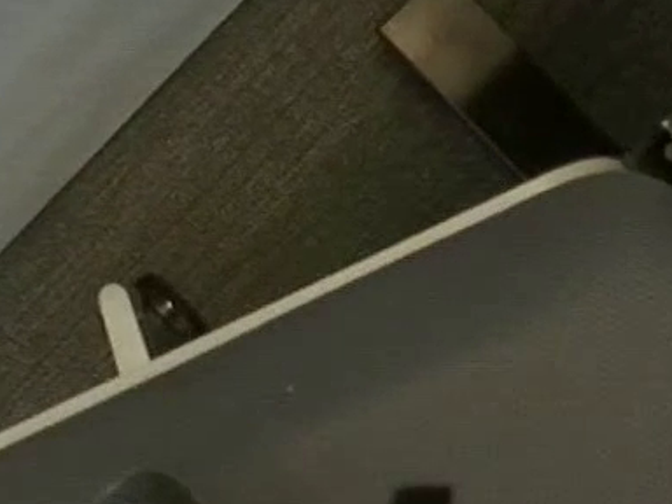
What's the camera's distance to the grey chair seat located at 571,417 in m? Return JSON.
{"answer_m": 0.256}
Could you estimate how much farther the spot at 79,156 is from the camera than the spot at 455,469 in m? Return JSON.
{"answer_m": 0.742}
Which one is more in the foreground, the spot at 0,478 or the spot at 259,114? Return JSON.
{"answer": "spot at 0,478"}
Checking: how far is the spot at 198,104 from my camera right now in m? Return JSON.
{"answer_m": 1.025}
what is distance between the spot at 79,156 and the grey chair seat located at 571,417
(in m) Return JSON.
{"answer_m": 0.781}
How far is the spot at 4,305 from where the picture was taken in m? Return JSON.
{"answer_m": 1.020}
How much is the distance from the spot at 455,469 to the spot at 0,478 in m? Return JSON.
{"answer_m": 0.088}
